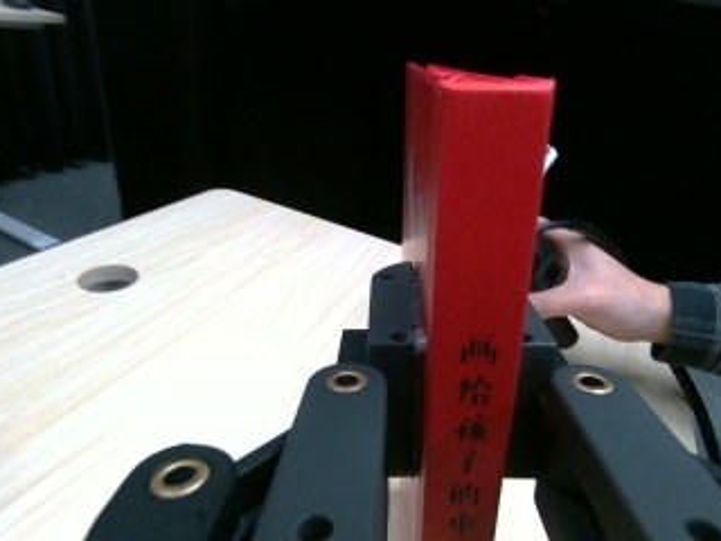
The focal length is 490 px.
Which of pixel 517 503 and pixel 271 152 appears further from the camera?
pixel 271 152

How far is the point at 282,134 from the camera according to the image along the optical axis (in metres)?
1.61

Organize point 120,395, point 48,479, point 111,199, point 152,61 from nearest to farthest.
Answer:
point 48,479 → point 120,395 → point 152,61 → point 111,199

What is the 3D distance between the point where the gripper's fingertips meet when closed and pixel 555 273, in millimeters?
288

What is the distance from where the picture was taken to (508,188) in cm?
5.9

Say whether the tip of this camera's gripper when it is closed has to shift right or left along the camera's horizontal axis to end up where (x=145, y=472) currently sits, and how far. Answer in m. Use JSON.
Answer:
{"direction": "left", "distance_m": 0.043}

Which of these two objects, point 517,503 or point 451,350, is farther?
point 517,503

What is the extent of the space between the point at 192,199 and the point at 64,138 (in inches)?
87.11

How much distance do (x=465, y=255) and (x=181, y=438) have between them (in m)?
0.31

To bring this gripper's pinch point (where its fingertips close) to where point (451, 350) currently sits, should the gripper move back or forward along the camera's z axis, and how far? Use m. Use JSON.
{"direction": "back", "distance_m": 0.045}

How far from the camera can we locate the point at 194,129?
1.65m

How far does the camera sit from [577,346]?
0.45 metres

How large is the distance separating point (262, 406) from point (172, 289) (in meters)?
0.17

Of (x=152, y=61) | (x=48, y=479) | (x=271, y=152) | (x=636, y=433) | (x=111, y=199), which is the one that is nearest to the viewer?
(x=636, y=433)

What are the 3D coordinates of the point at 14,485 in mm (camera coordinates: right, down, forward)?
(-190, 119, 283)

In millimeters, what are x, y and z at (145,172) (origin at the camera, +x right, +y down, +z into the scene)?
(-678, -311, 1601)

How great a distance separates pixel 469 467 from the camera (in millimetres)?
73

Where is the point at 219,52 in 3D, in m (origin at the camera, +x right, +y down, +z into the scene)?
(-0.452, -0.705, 1.615)

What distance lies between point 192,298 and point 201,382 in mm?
111

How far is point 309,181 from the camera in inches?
63.54

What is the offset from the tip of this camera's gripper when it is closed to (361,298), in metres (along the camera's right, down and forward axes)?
(-0.016, 0.020, 0.375)

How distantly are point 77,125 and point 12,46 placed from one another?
404 mm

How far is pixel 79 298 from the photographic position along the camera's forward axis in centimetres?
43.9

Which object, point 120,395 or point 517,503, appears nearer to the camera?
point 517,503

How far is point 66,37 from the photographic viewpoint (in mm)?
2274

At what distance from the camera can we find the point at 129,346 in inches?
15.49

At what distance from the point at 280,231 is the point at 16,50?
2.23m
